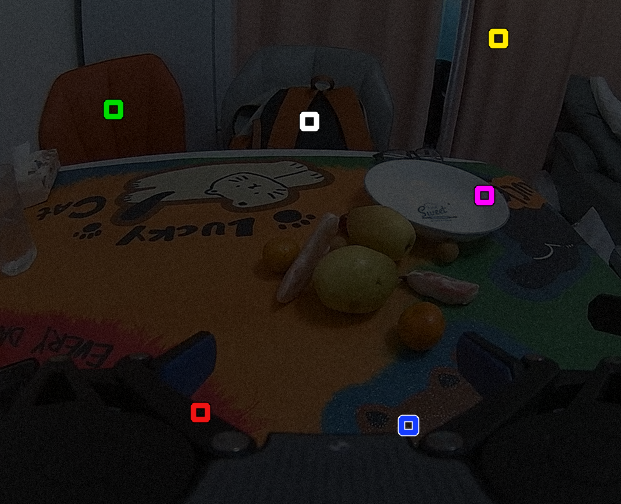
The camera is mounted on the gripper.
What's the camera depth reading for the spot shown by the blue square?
around 24.8 cm
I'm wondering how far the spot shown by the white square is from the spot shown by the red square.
around 86.9 cm
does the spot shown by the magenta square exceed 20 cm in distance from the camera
yes
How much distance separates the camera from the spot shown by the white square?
around 86.3 cm
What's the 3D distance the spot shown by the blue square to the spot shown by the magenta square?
around 37.6 cm
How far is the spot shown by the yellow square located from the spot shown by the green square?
around 171.1 cm
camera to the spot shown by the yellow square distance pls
around 139.6 cm
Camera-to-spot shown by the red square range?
around 6.9 cm
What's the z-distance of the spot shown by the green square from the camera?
around 96.7 cm
